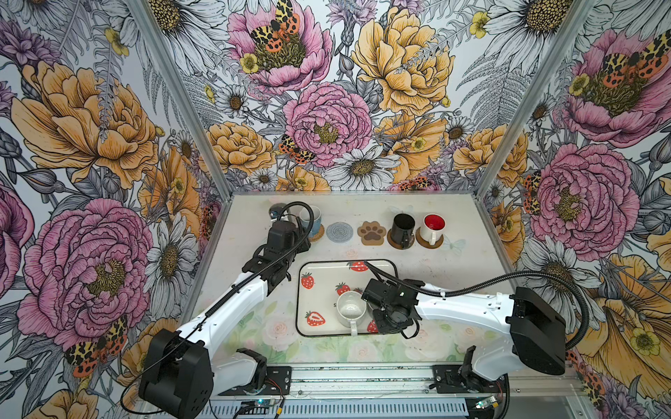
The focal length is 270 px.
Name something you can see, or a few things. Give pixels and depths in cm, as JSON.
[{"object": "cork paw print coaster", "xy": [371, 233], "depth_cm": 109.8}, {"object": "scratched brown wooden round coaster", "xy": [389, 234], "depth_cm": 107.5}, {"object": "grey-blue woven round coaster", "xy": [338, 232], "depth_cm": 109.4}]
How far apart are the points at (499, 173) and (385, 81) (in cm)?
64.6
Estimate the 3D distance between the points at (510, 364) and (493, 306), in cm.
16.7
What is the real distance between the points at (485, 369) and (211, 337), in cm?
58.5
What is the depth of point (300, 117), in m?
1.001
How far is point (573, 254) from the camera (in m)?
0.780
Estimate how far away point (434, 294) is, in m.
0.551
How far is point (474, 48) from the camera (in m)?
0.835
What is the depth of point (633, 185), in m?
0.623
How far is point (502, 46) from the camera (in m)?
0.836
